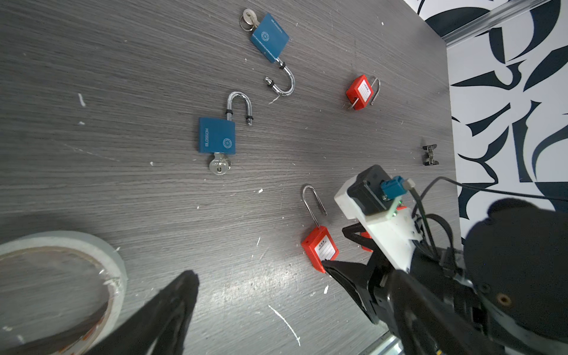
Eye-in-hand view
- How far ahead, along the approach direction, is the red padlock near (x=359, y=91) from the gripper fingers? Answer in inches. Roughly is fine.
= 12
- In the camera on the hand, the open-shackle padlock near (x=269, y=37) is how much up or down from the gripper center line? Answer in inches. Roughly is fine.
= up by 5
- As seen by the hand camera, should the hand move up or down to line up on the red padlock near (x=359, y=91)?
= up
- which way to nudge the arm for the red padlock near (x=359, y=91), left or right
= right
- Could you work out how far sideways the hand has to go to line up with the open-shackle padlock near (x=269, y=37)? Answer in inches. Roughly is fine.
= left by 1
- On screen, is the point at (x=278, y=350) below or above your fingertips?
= below
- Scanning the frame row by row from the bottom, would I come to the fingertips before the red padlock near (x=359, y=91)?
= yes
